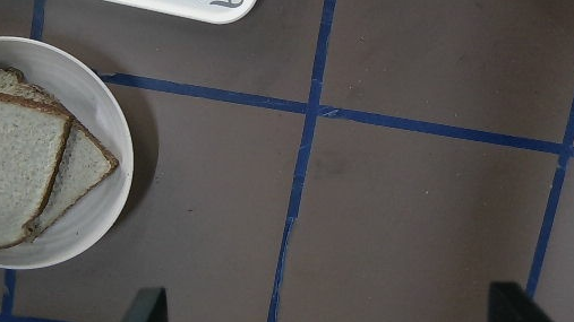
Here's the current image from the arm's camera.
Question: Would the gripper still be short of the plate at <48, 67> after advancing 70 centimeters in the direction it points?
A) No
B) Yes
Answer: A

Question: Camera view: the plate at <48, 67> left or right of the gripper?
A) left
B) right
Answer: A

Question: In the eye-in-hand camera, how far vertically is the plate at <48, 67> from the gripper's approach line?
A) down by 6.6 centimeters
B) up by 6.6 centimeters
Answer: B

